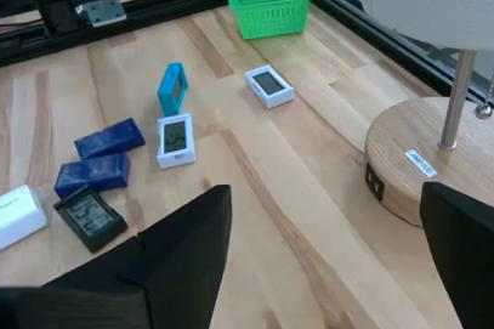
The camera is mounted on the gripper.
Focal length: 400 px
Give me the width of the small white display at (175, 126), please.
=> Approximately 0.03 meters.
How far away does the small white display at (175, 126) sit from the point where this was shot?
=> Approximately 0.42 meters.
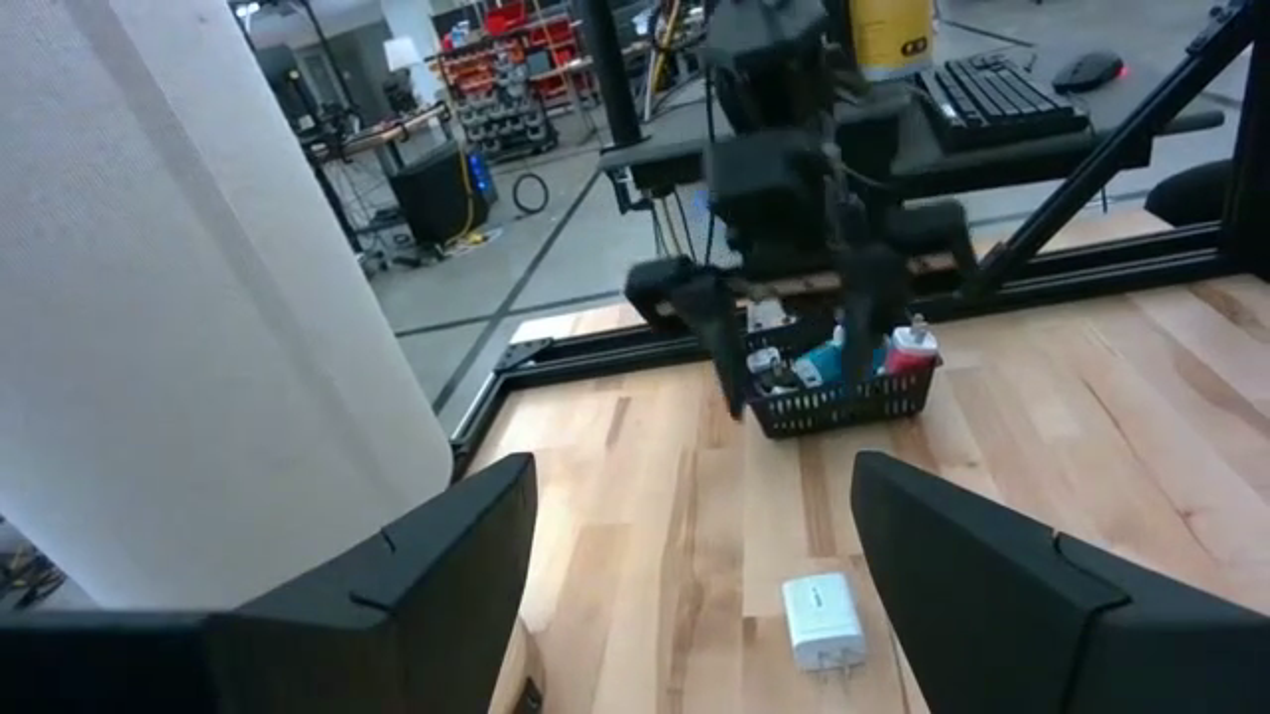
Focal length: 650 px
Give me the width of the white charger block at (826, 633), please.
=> Approximately 0.04 meters.
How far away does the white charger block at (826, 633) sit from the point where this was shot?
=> Approximately 0.35 meters.
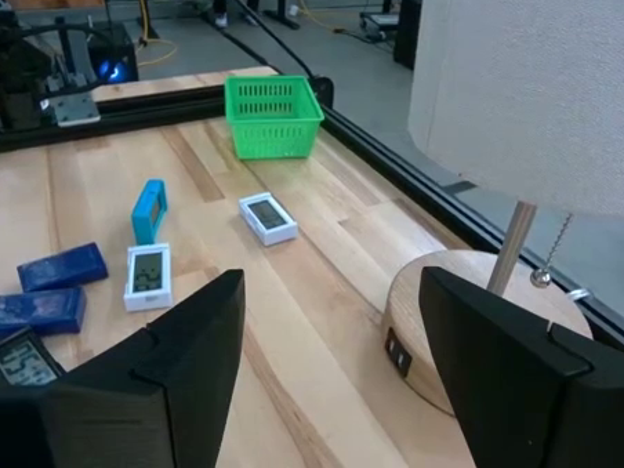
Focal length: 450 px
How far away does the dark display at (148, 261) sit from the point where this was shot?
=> Approximately 0.38 meters.
